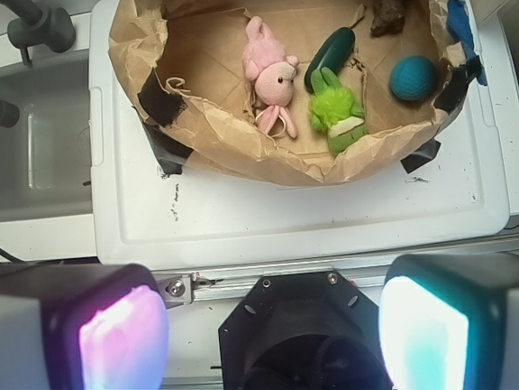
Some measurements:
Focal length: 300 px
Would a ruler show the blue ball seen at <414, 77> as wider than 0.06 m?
Nope.

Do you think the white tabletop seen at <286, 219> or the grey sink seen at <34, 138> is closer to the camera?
The white tabletop.

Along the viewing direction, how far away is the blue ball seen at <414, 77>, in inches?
10.2 in.

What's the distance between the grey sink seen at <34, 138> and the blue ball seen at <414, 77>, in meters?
0.448 m.

